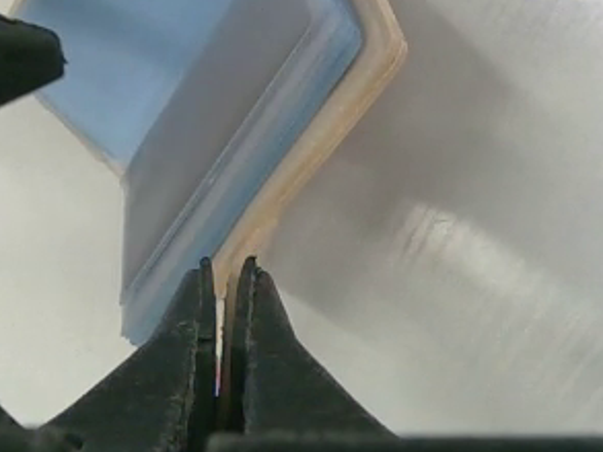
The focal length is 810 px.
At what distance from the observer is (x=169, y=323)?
11.6cm

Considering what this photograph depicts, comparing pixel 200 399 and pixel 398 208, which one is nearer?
pixel 200 399

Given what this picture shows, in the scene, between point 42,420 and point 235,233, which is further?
point 42,420

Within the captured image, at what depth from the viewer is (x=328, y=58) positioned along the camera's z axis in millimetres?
150

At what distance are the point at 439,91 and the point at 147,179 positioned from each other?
8.0 centimetres

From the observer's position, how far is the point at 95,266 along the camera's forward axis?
265 mm

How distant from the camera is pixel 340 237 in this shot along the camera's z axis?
223 millimetres

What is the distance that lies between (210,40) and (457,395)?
0.379ft

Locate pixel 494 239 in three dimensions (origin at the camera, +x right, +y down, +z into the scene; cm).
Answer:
(4.8, 0.3, 20.3)

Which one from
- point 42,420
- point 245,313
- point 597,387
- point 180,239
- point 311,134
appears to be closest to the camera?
point 245,313

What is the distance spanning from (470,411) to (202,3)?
0.432 feet

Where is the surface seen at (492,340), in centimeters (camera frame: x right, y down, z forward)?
(4.8, 2.9, 20.9)

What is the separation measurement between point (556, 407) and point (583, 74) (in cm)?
8.2

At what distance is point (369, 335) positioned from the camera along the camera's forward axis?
0.224 m

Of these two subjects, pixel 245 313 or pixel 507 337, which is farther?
pixel 507 337

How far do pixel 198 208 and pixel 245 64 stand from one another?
0.036 meters

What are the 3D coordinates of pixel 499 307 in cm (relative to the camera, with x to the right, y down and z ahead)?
(4.9, 2.0, 20.7)

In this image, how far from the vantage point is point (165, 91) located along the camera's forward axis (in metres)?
0.232

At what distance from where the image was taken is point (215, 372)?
0.322 ft

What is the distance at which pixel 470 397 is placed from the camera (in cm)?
21.5

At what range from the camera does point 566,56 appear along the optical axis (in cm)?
18.8

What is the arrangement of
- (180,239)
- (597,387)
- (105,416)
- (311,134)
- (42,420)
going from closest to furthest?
(105,416) < (311,134) < (180,239) < (597,387) < (42,420)

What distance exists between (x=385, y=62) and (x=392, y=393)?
11.0cm
